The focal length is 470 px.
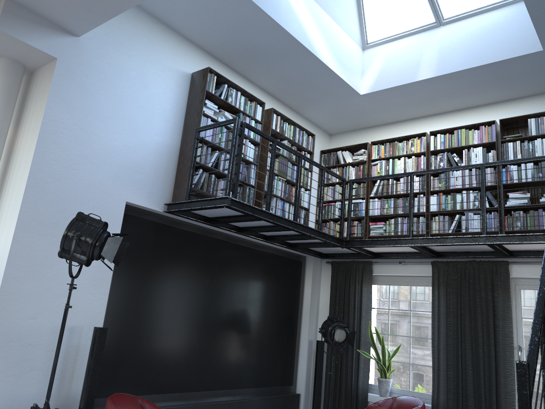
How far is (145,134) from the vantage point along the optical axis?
499 centimetres

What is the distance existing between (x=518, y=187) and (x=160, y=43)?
181 inches

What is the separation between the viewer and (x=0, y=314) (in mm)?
3725

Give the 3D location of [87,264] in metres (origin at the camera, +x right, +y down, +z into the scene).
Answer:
(-1.43, 0.61, 3.65)

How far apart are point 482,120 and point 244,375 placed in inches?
182

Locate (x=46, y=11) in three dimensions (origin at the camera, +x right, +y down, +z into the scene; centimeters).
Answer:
(-199, -153, 416)

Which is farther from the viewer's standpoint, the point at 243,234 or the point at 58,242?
the point at 243,234

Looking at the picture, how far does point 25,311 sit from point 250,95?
3513 millimetres

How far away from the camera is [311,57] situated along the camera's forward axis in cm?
573

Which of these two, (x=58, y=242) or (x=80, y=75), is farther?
(x=80, y=75)

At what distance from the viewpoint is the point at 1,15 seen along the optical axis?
3.96m

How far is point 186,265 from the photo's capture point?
540cm

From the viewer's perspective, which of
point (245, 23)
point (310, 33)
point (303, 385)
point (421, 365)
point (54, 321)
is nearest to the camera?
point (54, 321)

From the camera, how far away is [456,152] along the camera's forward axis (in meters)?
6.42

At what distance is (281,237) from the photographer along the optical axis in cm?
616

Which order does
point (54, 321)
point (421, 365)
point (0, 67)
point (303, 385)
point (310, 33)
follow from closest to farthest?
point (54, 321), point (0, 67), point (310, 33), point (421, 365), point (303, 385)

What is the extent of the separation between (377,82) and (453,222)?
2137mm

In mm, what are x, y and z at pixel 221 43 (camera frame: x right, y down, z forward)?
(-606, -1695, 5625)

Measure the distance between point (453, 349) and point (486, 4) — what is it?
4192 millimetres

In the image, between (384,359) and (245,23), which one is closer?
(245,23)

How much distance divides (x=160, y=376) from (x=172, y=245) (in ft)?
4.53

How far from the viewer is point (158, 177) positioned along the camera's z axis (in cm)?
507

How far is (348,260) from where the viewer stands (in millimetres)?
7118
